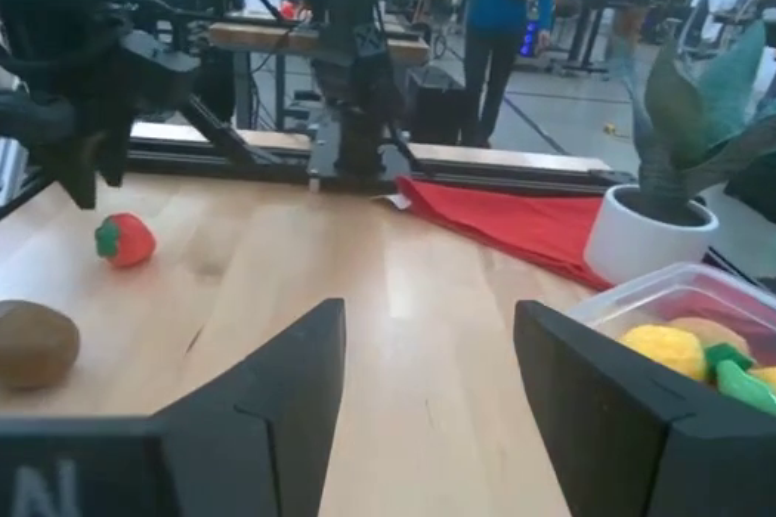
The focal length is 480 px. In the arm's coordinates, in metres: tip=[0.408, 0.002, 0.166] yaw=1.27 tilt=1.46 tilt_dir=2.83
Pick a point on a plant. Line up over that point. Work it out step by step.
Plant: pixel (698, 139)
Spot straight below the gripper: below the picture
Error right in the picture ≈ 0.251 m
Error up in the picture ≈ 0.297 m
Picture right, in the arm's axes = (cos(yaw), sin(yaw)) = (cos(1.27), sin(1.27)) = (0.296, 0.955)
Picture up, in the arm's axes = (-sin(yaw), cos(yaw)) = (-0.955, 0.296)
Move = error right × picture right + error up × picture up = 0.251 × (0.296, 0.955) + 0.297 × (-0.955, 0.296) = (-0.209, 0.328) m
Goal = tip + move = (0.408, 0.002) + (-0.209, 0.328) = (0.199, 0.330) m
Distance to move = √((-0.209)² + 0.328²) = 0.389 m
Already lined up (within 0.02 m)? 0.389 ≥ 0.02, so no
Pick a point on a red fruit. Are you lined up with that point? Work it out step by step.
Red fruit: pixel (123, 235)
Spot straight below the gripper: below the picture
Error right in the picture ≈ -0.210 m
Error up in the picture ≈ 0.268 m
Picture right, in the arm's axes = (cos(yaw), sin(yaw)) = (cos(1.27), sin(1.27)) = (0.296, 0.955)
Picture up, in the arm's axes = (-sin(yaw), cos(yaw)) = (-0.955, 0.296)
Move = error right × picture right + error up × picture up = -0.210 × (0.296, 0.955) + 0.268 × (-0.955, 0.296) = (-0.318, -0.121) m
Goal = tip + move = (0.408, 0.002) + (-0.318, -0.121) = (0.090, -0.119) m
Distance to move = √((-0.318)² + (-0.121)²) = 0.340 m
Lined up (within 0.02 m)? 0.340 ≥ 0.02, so no
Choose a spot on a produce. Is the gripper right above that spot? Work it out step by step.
Produce: pixel (15, 341)
Spot straight below the gripper: below the picture
Error right in the picture ≈ -0.210 m
Error up in the picture ≈ 0.133 m
Picture right, in the arm's axes = (cos(yaw), sin(yaw)) = (cos(1.27), sin(1.27)) = (0.296, 0.955)
Picture up, in the arm's axes = (-sin(yaw), cos(yaw)) = (-0.955, 0.296)
Move = error right × picture right + error up × picture up = -0.210 × (0.296, 0.955) + 0.133 × (-0.955, 0.296) = (-0.189, -0.161) m
Goal = tip + move = (0.408, 0.002) + (-0.189, -0.161) = (0.219, -0.159) m
Distance to move = √((-0.189)² + (-0.161)²) = 0.248 m
Lined up (within 0.02 m)? 0.248 ≥ 0.02, so no
